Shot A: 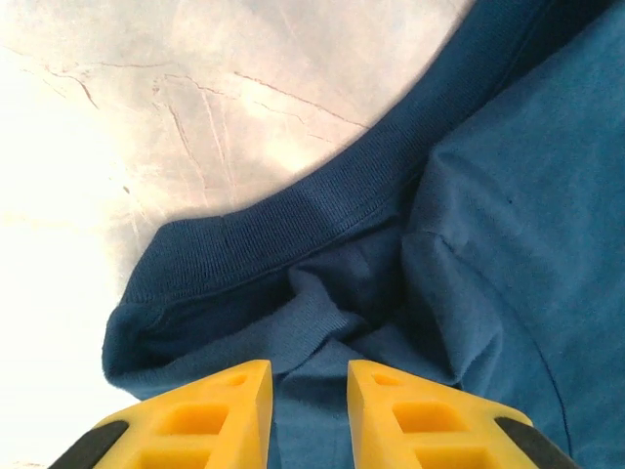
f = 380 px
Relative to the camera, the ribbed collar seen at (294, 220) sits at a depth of 5 inches.
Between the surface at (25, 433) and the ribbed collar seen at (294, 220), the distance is 5 inches.
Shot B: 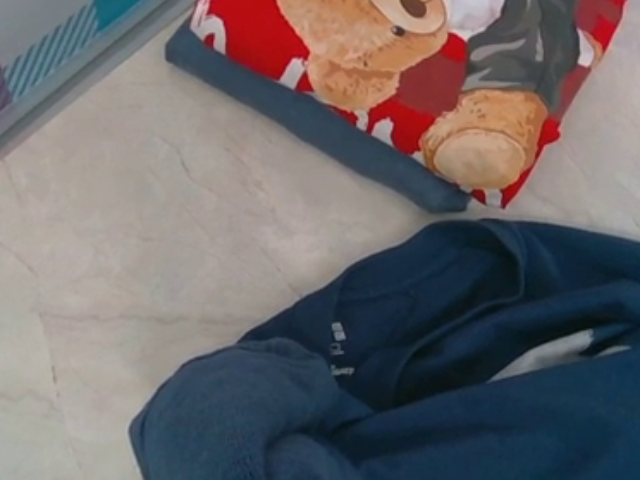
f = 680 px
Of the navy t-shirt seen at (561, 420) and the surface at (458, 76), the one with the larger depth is the surface at (458, 76).
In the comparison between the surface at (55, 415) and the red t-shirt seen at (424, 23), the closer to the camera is the surface at (55, 415).
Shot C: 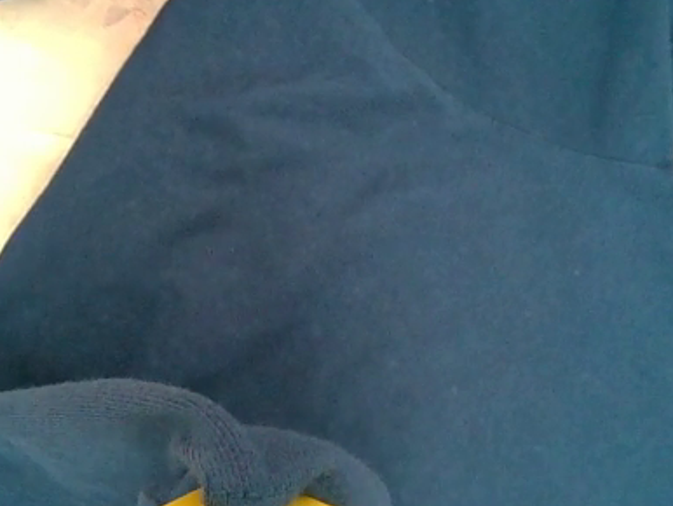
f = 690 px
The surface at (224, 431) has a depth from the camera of 3 inches.
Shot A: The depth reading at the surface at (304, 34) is 4 inches.
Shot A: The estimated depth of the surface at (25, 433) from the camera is 5 inches.
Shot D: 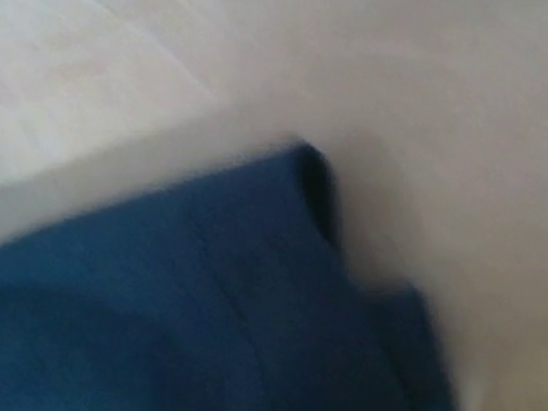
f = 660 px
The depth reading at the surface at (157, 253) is 4 inches.
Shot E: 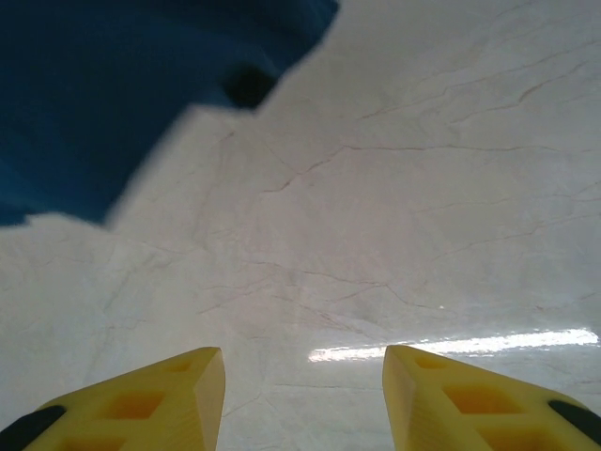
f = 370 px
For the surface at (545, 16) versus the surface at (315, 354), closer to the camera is the surface at (545, 16).
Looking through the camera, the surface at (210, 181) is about 11 inches away.
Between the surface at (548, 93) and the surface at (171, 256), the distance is 11 inches.
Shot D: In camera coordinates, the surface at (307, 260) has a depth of 4 inches.
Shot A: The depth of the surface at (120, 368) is 4 inches.
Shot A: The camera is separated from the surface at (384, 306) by 5 inches.
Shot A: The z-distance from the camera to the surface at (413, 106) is 5 inches.
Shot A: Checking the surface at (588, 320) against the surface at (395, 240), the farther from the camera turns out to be the surface at (588, 320).
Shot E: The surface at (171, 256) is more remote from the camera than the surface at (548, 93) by 5 inches.
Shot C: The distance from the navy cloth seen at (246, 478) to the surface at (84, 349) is 6 inches.
